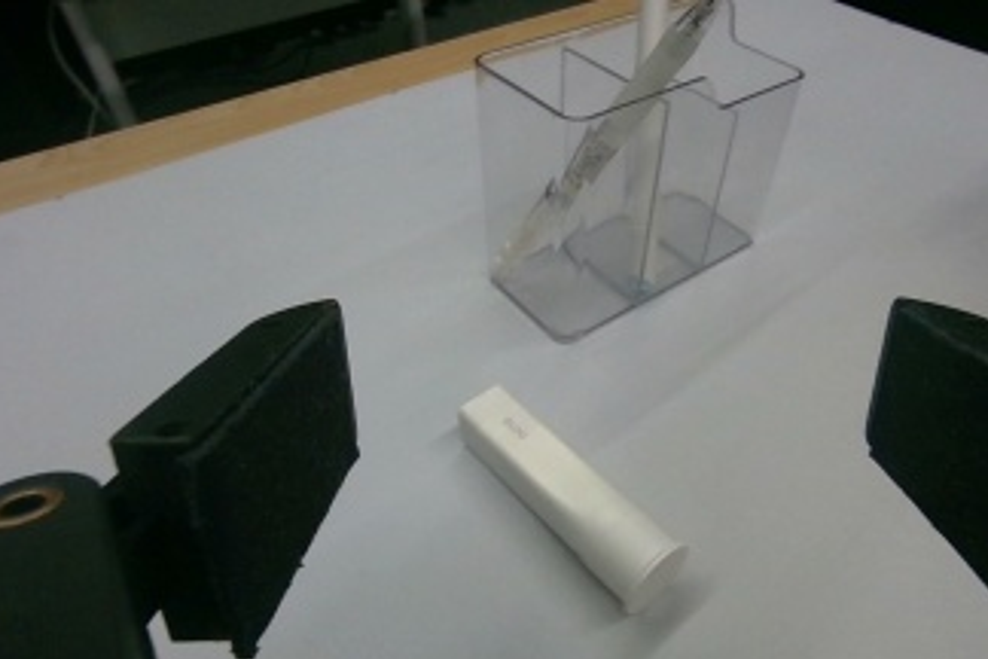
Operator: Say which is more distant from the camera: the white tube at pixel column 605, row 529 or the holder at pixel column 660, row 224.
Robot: That would be the holder.
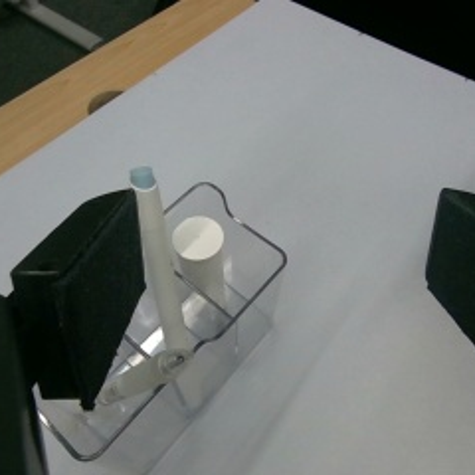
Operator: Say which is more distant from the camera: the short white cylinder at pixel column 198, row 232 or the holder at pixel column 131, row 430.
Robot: That would be the short white cylinder.
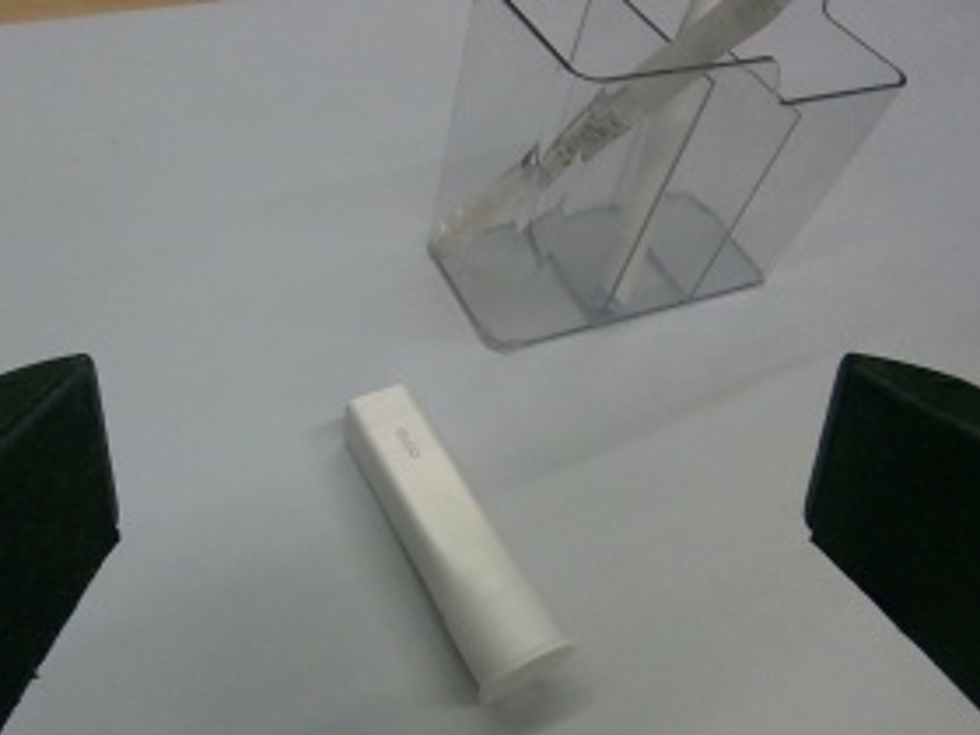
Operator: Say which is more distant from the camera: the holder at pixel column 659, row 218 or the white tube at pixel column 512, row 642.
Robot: That would be the holder.
